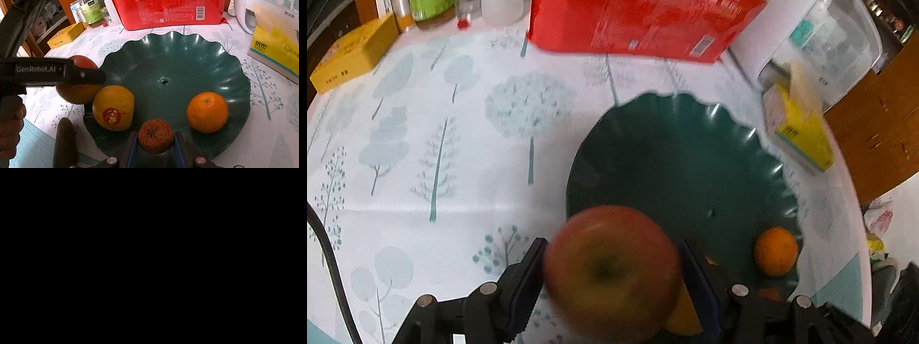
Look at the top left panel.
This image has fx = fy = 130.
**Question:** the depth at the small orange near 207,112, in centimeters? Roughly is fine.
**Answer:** 12 centimeters.

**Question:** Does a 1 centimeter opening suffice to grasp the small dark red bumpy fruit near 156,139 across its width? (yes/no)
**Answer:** No.

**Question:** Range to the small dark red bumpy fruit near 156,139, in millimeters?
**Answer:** 102 millimeters.

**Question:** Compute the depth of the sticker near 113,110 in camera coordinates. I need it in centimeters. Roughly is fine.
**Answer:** 13 centimeters.

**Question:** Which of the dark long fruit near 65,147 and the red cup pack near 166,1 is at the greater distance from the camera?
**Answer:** The red cup pack.

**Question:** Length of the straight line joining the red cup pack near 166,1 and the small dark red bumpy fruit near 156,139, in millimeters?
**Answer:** 300 millimeters.

